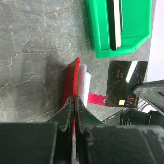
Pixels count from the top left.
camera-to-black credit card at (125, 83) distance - 209 mm
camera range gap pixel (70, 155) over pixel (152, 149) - 36 mm
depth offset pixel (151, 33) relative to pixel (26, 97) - 562 mm
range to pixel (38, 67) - 184 mm
